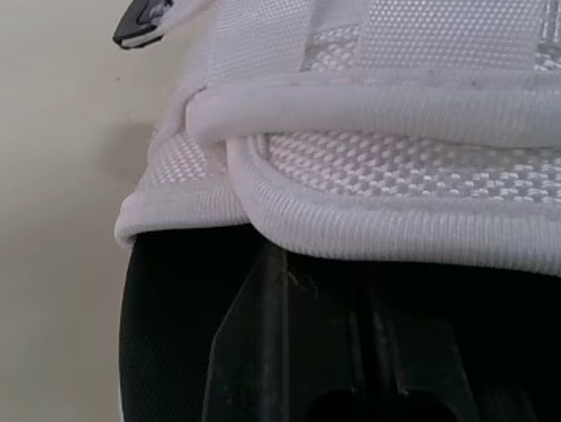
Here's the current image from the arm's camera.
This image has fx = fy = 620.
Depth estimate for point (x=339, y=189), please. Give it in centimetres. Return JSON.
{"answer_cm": 6.5}
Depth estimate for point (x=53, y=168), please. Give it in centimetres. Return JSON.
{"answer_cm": 15.9}
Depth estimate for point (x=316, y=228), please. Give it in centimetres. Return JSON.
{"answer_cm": 6.4}
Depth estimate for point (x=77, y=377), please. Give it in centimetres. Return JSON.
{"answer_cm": 11.3}
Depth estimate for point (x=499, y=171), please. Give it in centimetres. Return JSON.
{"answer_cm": 6.1}
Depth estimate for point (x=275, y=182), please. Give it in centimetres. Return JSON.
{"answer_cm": 6.9}
